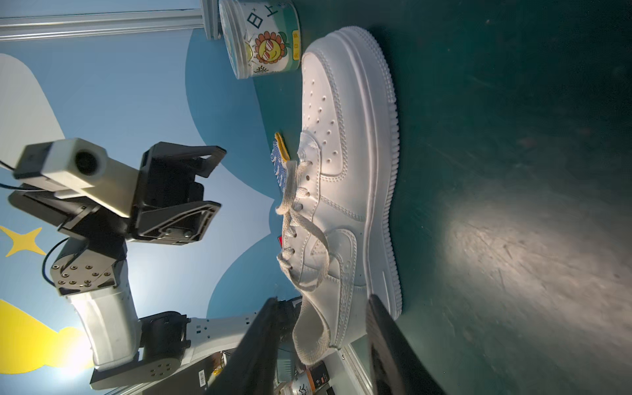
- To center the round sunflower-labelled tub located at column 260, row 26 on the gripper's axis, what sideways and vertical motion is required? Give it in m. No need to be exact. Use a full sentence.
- The in-plane displacement from the gripper axis to the round sunflower-labelled tub located at column 260, row 26 amounts to 0.06 m left and 0.12 m up.
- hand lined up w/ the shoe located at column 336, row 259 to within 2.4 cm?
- No
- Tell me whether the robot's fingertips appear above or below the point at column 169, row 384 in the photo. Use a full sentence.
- The robot's fingertips appear above the point at column 169, row 384 in the photo.
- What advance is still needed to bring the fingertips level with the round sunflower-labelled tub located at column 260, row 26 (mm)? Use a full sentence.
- The round sunflower-labelled tub located at column 260, row 26 lies ahead of the gripper tips, along the gripper axis, by 245 mm.
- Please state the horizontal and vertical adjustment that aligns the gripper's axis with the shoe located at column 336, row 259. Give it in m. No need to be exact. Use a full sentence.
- In the gripper frame, pointing the fingers straight at the shoe located at column 336, row 259 calls for a shift of 0.02 m right and 0.05 m down.
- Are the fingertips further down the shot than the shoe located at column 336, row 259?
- Yes.
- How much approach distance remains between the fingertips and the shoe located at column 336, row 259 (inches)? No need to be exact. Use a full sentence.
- Along where the gripper points, the separation between its tips and the shoe located at column 336, row 259 is 3 in.
